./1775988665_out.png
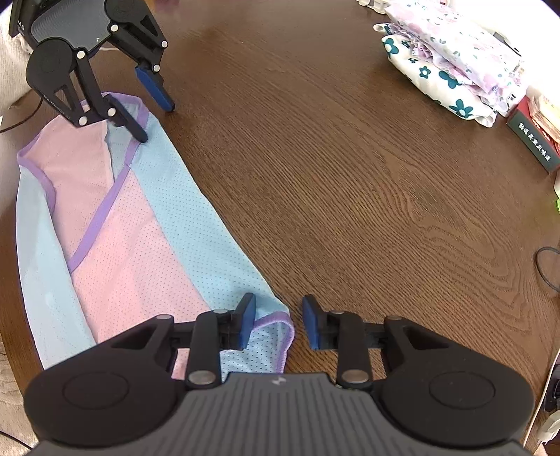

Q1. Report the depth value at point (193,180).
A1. 20.4 cm

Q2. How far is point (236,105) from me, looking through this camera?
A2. 23.2 cm

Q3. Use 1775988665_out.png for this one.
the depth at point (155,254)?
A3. 18.3 cm

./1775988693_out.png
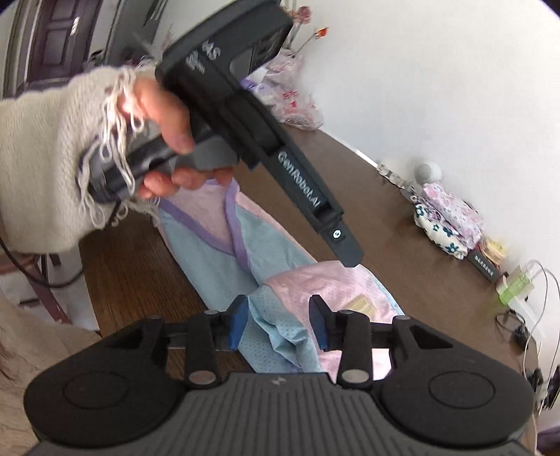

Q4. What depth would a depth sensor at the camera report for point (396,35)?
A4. 59.9 cm

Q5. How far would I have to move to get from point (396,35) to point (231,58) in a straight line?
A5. 85.5 cm

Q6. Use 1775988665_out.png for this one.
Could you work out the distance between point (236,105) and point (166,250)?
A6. 15.3 cm

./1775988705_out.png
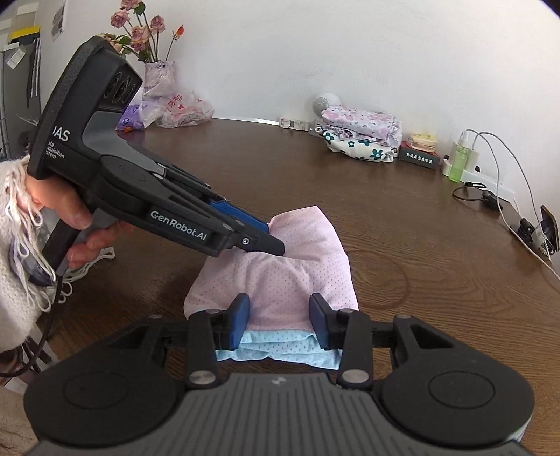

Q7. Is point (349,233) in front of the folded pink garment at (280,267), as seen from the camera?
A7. no

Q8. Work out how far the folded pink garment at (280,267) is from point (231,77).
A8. 87.1 cm

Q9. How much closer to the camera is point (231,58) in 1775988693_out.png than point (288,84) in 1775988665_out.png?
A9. 13.3 cm

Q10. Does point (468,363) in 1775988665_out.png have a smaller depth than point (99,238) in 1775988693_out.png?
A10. yes

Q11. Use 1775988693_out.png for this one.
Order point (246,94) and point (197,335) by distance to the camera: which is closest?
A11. point (197,335)

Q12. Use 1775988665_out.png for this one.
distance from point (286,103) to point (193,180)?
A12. 11.7 cm

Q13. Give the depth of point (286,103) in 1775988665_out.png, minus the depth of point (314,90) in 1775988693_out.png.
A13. -65.0 cm

